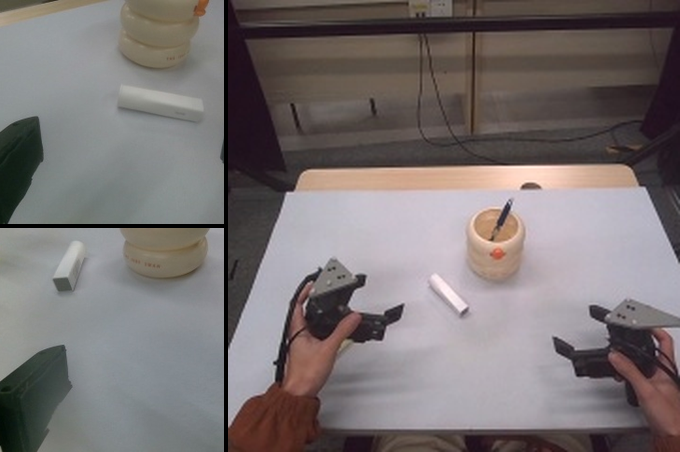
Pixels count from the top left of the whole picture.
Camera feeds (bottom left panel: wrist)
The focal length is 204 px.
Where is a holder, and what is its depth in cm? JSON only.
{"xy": [165, 252], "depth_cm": 21.0}
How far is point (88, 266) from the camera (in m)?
0.272
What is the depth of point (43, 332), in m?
0.190
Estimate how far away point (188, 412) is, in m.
0.129
